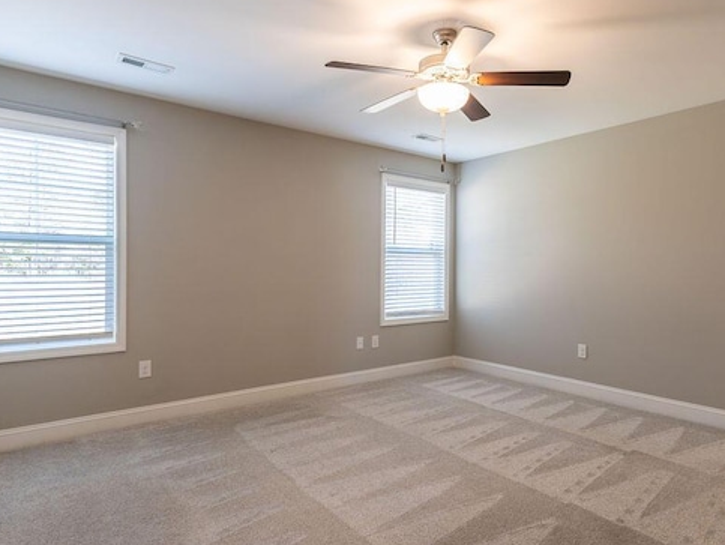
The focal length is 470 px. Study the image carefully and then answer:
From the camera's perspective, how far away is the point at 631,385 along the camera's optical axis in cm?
390

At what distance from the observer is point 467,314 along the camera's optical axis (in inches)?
217

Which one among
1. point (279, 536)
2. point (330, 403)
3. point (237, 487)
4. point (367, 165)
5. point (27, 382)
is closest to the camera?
point (279, 536)

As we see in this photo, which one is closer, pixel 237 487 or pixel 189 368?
pixel 237 487

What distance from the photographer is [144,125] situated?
3775mm

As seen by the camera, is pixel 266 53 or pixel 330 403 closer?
pixel 266 53

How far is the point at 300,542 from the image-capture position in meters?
2.12

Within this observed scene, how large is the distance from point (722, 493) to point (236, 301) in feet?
12.0

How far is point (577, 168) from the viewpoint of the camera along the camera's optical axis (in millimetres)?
4347

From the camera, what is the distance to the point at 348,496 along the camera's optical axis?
2519mm

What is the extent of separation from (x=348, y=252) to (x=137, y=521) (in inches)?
118

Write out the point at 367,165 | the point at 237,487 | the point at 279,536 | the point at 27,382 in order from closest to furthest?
the point at 279,536 < the point at 237,487 < the point at 27,382 < the point at 367,165

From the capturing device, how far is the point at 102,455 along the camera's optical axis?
10.4 ft

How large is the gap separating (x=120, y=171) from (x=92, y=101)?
1.71 ft

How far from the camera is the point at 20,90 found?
3.36 metres

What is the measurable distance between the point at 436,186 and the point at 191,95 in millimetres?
2831

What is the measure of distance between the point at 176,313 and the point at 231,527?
2061 millimetres

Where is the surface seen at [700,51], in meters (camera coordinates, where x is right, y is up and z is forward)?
(1.99, 1.30, 2.59)

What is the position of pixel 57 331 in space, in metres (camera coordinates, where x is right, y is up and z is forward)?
(-2.12, -0.41, 3.50)

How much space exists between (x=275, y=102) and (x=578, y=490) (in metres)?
3.42

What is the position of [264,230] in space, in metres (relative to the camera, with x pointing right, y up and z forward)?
(-0.86, 0.38, 4.33)

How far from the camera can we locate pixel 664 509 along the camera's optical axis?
2224 millimetres

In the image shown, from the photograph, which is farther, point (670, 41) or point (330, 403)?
point (330, 403)
